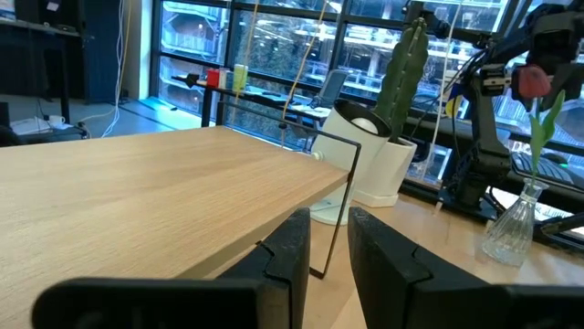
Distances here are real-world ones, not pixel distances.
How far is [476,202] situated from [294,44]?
3343 mm

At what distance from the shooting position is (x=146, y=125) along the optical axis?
3.610 meters

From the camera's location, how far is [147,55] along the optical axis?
4422 mm

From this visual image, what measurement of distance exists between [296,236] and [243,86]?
2536 mm

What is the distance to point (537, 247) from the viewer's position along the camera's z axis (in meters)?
0.604

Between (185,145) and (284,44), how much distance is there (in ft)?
11.987

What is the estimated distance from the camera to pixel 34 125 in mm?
2644

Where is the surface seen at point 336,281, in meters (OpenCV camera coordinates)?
(0.054, 0.148, 0.383)

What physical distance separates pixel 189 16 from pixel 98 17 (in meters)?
1.133

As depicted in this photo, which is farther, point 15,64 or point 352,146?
point 15,64

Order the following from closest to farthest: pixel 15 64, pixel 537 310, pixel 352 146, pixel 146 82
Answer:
pixel 537 310 → pixel 352 146 → pixel 15 64 → pixel 146 82

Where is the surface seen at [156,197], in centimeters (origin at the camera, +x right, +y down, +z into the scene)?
(-9.1, 2.0, 19.5)

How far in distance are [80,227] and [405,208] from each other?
2.047ft

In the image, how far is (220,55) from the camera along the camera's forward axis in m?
4.166

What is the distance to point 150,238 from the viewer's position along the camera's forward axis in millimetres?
156

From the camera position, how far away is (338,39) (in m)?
3.462

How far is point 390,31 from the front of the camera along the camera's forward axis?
3.284m

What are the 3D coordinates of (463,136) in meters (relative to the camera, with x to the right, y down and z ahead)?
(0.560, -0.103, 0.975)

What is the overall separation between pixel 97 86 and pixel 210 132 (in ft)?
14.467

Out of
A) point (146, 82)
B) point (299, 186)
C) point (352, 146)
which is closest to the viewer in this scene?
point (299, 186)

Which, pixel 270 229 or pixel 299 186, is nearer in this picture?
pixel 270 229

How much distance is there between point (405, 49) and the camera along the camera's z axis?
54.9 centimetres

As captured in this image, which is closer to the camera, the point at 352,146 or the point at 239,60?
the point at 352,146
